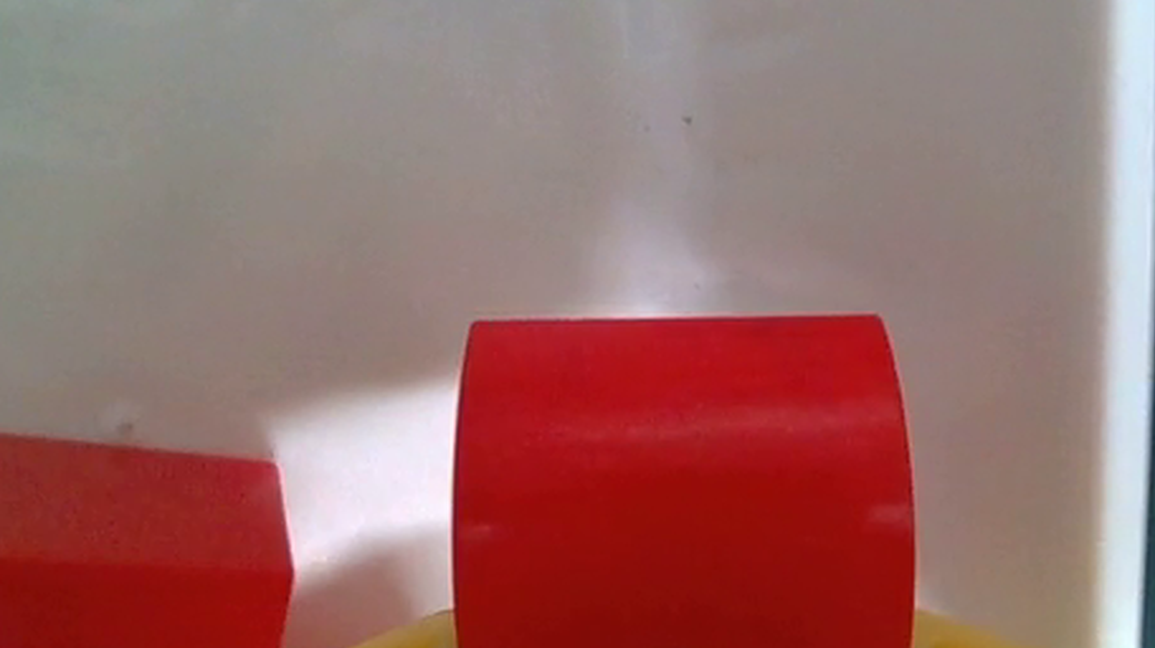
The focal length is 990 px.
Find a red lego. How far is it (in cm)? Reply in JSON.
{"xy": [687, 517], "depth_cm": 6.6}
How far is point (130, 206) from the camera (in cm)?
10.4
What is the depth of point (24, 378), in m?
0.103
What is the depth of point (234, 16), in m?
0.105
